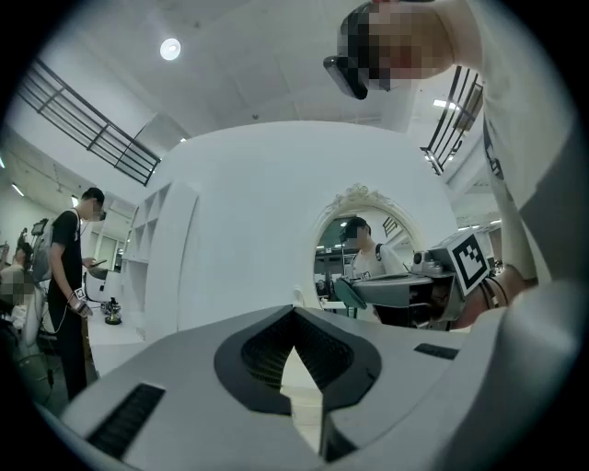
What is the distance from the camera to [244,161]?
1.006m

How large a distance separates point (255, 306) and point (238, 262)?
0.251 meters

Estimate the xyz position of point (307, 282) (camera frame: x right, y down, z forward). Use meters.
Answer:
(0.056, 0.196, 0.547)

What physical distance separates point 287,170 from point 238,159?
535 millimetres

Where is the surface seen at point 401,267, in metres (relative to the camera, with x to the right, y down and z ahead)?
(0.446, 0.135, 0.485)

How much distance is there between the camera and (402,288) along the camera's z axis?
0.131 metres

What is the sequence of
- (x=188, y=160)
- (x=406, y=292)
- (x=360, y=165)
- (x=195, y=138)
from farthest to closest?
(x=195, y=138) → (x=188, y=160) → (x=360, y=165) → (x=406, y=292)

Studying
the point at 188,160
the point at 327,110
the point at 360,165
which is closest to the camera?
the point at 360,165

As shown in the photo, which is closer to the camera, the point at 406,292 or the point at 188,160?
the point at 406,292

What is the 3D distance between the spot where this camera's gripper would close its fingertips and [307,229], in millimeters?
536

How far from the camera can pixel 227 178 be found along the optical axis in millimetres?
995

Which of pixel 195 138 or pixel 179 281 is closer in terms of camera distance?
pixel 179 281

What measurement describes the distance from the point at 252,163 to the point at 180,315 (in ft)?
4.031

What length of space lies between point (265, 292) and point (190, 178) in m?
1.434

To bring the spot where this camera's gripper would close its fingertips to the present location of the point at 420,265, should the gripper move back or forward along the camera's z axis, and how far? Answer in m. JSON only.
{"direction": "forward", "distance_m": 0.052}

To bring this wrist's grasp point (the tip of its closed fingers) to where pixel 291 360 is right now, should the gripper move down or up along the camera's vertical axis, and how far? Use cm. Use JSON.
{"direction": "down", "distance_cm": 45.7}

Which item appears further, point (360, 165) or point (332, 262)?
point (360, 165)

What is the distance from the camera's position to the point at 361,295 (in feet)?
0.524

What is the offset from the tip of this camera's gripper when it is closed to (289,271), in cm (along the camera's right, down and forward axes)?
(-2.9, 11.5, 50.8)

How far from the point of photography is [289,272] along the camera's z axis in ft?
2.022

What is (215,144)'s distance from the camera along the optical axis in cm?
131.2

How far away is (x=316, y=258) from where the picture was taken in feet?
1.968

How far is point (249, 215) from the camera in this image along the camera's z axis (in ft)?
2.617

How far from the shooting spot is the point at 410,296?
125 millimetres

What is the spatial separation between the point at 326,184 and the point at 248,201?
47.8 cm

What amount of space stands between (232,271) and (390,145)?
119.3 centimetres

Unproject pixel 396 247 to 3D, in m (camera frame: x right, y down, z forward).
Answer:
(0.441, 0.057, 0.521)
